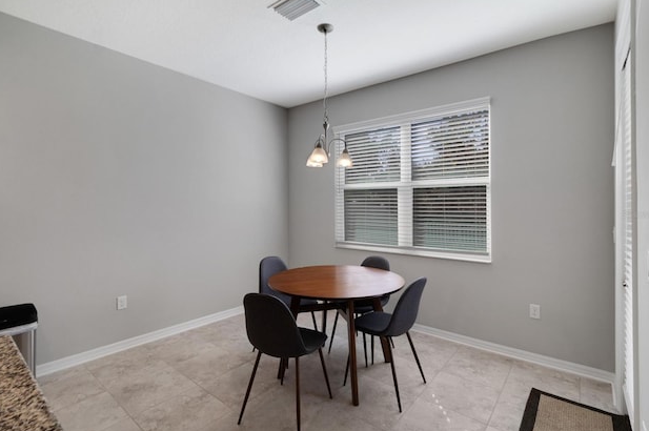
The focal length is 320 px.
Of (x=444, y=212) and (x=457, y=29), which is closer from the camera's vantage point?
(x=457, y=29)

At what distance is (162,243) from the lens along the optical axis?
334 cm

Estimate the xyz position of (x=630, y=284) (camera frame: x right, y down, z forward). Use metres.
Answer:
(1.53, 0.34, 1.63)

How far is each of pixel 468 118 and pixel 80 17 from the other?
3340mm

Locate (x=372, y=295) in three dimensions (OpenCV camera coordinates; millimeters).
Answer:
(310, 516, 2087)

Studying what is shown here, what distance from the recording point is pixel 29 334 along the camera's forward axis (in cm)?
229

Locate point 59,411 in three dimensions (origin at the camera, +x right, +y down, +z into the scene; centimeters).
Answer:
(-173, 128, 211)

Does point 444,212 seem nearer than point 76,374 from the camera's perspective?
No

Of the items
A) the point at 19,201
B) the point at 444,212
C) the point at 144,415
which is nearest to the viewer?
the point at 144,415

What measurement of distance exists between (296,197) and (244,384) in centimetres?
267

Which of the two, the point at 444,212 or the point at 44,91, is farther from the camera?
the point at 444,212

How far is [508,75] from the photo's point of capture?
286 centimetres

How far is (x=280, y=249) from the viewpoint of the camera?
15.1 feet

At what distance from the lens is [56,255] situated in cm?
265

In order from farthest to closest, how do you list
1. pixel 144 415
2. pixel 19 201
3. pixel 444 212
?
pixel 444 212 → pixel 19 201 → pixel 144 415

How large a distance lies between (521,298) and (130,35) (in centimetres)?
398

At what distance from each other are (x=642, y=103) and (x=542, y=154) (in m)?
1.60

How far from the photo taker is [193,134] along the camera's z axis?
3576mm

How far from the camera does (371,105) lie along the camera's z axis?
378cm

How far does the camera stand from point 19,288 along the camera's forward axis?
2.48m

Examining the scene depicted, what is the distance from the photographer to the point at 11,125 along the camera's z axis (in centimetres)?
243

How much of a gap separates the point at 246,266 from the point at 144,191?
1532 mm

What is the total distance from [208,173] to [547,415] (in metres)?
3.65
